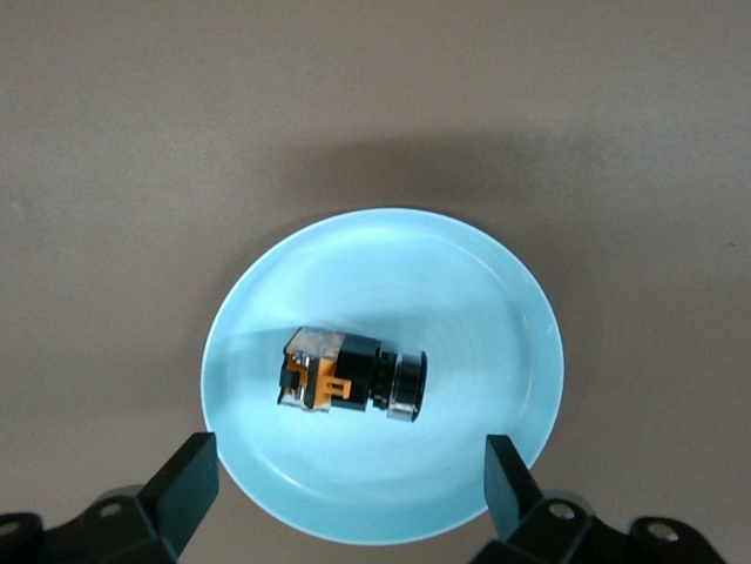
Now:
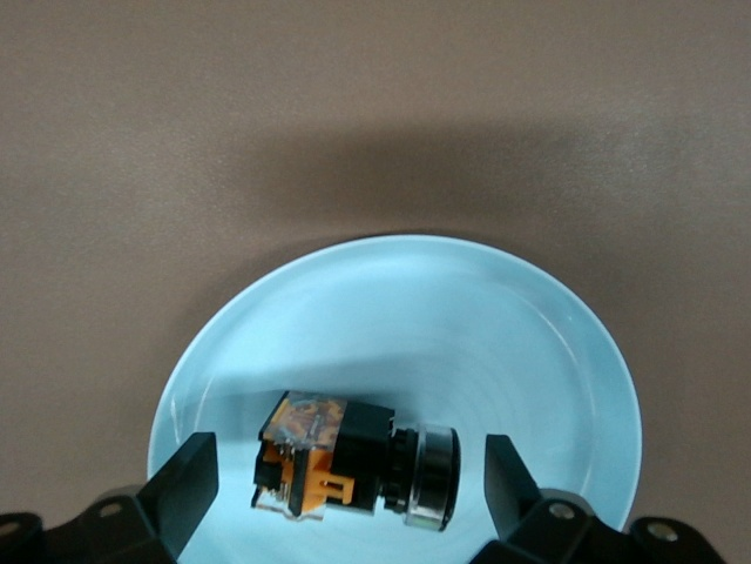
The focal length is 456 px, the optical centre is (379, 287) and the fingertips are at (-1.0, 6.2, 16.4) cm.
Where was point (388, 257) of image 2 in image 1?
[376, 226]
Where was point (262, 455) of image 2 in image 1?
[285, 365]
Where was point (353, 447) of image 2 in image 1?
[350, 360]
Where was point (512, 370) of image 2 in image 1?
[469, 314]
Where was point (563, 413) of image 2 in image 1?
[509, 348]
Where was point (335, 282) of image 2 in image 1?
[336, 244]
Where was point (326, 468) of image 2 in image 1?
[331, 373]
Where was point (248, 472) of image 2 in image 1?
[274, 380]
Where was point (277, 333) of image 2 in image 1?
[293, 284]
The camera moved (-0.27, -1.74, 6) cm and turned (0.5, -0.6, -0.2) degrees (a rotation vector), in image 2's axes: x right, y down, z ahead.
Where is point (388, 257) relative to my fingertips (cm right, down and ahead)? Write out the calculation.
Same point in image 1: (376, 226)
Lens distortion: small
Without the rotation = (376, 226) rotated by (-0.5, 0.6, 0.2) degrees = (381, 230)
Parallax in y = 230 - 257 = -27 px
Pixels from centre = 230 - 287 = -57 px
Depth = (focal length · move down - pixels from centre · move ahead) / parallax = (456 · (-1.74) - (-57) · 6) / (-27) = (-793.44 - (-342)) / (-27) = -451.44 / (-27) = 16.7 cm
Right of the camera = (x - centre x) · depth / focal length = (388 - 379) · 16.7 / 456 = 0.3 cm
Down from the camera = (y - centre y) · depth / focal length = (257 - 287) · 16.7 / 456 = -1.1 cm
Offset = (right, down, depth) - fingertips = (0.3, -1.1, 16.7) - (-1.0, 6.2, 16.4) = (1.3, -7.3, 0.3) cm
Would closing now pinch that exact spot? no
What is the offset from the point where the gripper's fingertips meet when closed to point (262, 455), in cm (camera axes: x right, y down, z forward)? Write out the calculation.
Same point in image 1: (285, 365)
Lens distortion: small
Without the rotation = (285, 365) rotated by (-0.5, 0.6, 0.2) degrees = (290, 369)
Parallax in y = 369 - 455 = -86 px
Pixels from centre = 369 - 287 = 82 px
Depth = (focal length · move down - pixels from centre · move ahead) / parallax = (456 · (-1.74) - 82 · 6) / (-86) = (-793.44 - 492) / (-86) = -1285.44 / (-86) = 14.9 cm
Right of the camera = (x - centre x) · depth / focal length = (262 - 379) · 14.9 / 456 = -3.8 cm
Down from the camera = (y - centre y) · depth / focal length = (455 - 287) · 14.9 / 456 = 5.5 cm
Offset = (right, down, depth) - fingertips = (-3.8, 5.5, 14.9) - (-1.0, 6.2, 16.4) = (-2.8, -0.7, -1.5) cm
Would closing now pinch that exact spot? maybe
